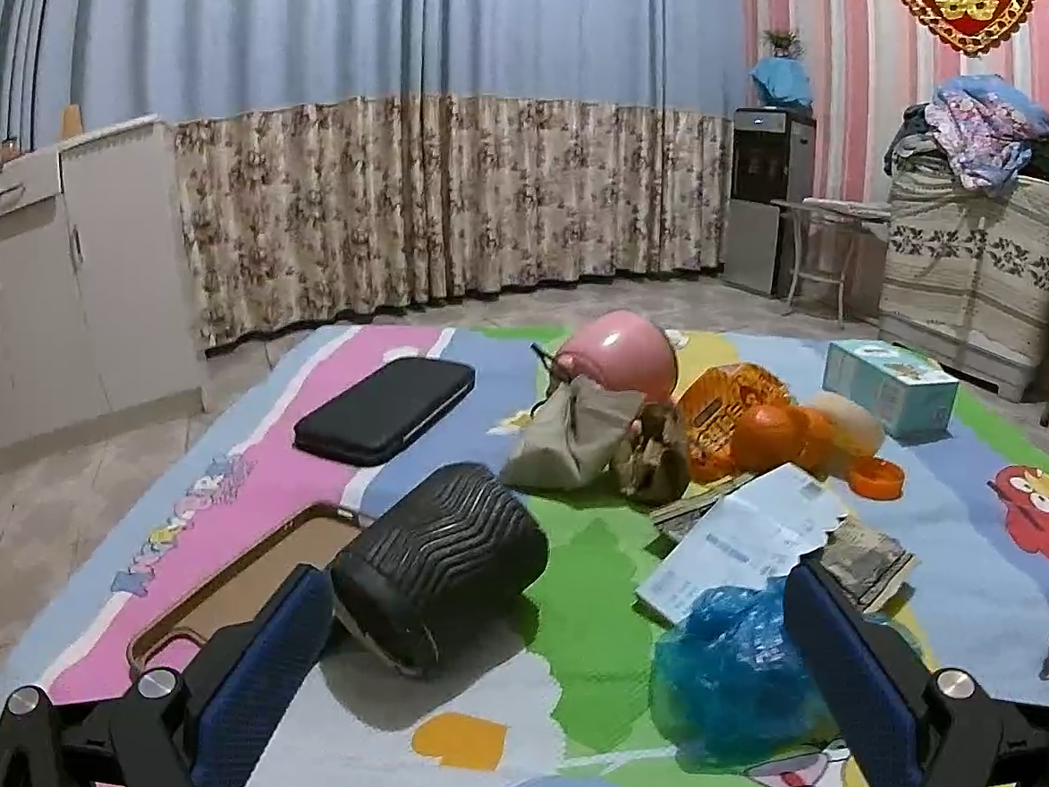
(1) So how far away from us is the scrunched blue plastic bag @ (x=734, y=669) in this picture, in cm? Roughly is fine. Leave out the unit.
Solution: 16
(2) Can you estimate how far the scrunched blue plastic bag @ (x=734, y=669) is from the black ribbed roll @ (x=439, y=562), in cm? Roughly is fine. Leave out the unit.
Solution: 11
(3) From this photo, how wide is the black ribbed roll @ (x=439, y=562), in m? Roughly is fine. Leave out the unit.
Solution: 0.05
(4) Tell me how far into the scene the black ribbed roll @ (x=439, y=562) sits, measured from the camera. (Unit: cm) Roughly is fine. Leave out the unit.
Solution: 19
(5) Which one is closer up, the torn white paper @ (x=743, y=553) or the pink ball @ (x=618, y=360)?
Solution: torn white paper
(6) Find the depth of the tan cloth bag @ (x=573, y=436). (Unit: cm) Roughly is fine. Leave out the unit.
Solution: 31
